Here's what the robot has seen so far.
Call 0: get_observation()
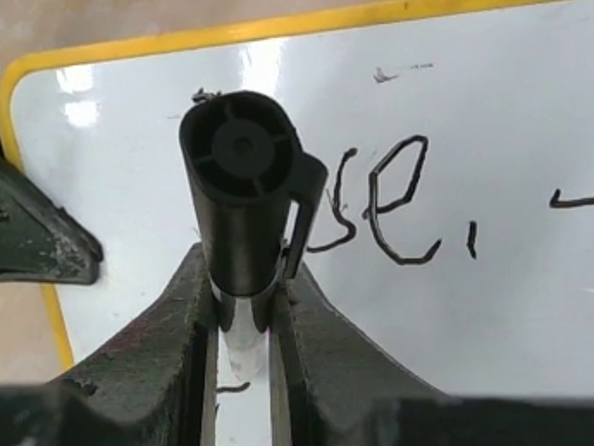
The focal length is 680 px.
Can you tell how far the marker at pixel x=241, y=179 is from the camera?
8 centimeters

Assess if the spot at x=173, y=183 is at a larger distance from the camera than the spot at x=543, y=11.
Yes

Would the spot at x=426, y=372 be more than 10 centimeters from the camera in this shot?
Yes

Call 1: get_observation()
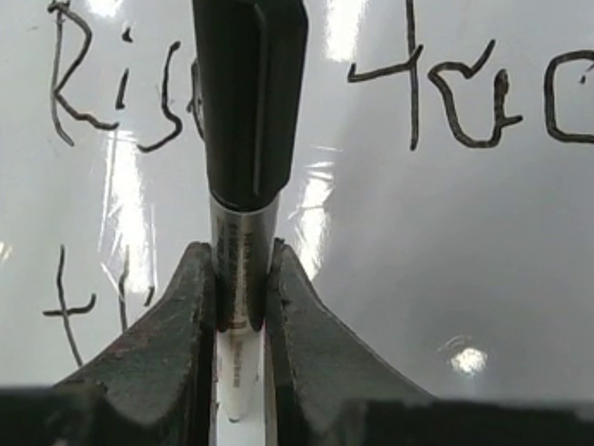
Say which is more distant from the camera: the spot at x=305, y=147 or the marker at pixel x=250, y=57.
The spot at x=305, y=147

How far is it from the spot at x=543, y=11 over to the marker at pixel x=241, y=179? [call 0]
11 centimeters

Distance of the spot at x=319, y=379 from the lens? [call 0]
9 centimeters

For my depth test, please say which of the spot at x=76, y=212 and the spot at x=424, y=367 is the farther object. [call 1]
The spot at x=76, y=212

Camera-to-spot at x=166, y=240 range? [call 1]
21 centimeters

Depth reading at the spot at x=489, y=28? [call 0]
16 centimeters

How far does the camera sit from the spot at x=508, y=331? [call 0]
19 centimeters

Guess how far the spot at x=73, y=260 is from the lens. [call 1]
22 centimeters

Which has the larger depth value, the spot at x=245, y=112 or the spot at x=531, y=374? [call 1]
The spot at x=531, y=374

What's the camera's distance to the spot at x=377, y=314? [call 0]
20 centimeters

